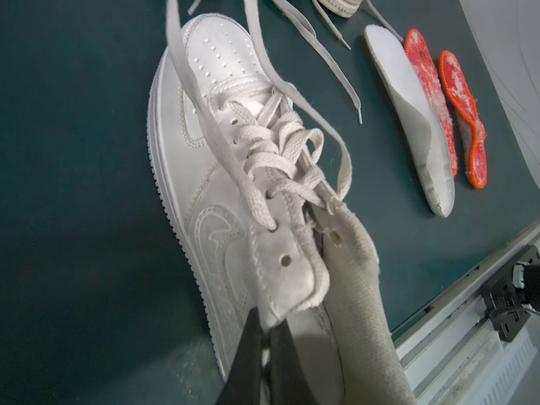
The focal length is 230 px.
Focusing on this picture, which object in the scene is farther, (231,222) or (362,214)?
(362,214)

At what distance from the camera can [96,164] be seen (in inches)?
5.67

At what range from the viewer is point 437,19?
0.428 meters

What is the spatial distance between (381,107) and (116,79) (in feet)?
0.946

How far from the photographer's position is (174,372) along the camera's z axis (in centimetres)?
14.3

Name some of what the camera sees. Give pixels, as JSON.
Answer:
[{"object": "shoe", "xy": [210, 147]}]

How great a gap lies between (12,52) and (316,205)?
203 mm

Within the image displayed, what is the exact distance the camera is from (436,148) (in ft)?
0.927

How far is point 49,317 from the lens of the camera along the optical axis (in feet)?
0.401

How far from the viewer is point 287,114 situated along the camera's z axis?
132mm

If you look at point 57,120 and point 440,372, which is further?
point 440,372

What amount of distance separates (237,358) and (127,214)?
0.119 m

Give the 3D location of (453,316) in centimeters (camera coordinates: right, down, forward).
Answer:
(21.7, 12.6, 27.4)

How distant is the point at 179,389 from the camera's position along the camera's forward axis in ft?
0.467

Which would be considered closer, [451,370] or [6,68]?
[6,68]

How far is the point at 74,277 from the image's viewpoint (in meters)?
0.130

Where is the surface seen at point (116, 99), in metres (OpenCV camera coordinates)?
(-0.108, -0.068, 0.156)

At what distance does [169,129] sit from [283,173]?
72 millimetres
